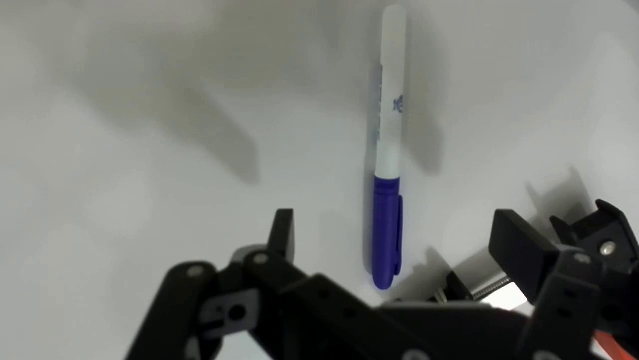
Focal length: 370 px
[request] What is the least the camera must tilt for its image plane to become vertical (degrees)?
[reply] 71°.
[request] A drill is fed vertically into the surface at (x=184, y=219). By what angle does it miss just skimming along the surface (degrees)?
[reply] 90°.
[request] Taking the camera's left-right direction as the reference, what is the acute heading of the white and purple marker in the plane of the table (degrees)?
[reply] 88°.
